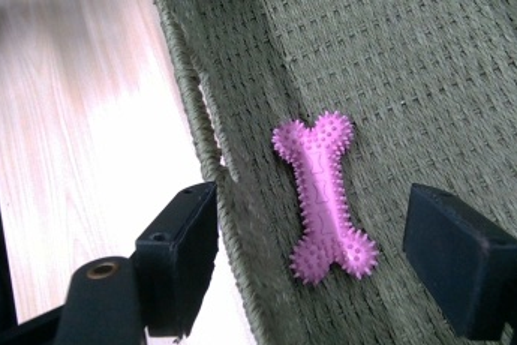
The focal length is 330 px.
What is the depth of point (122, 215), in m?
0.279
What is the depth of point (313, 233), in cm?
21.4
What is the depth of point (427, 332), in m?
0.214
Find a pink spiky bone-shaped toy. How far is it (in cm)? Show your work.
Pixel: (325, 200)
Endpoints: (314, 127), (335, 262)
Apparent size = √((335 - 314)² + (262 - 127)²) = 137 px
True size ≈ 9.2 cm
Distance = focal length · true size / apparent size = 330 · 9.2 / 137 = 22.2 cm
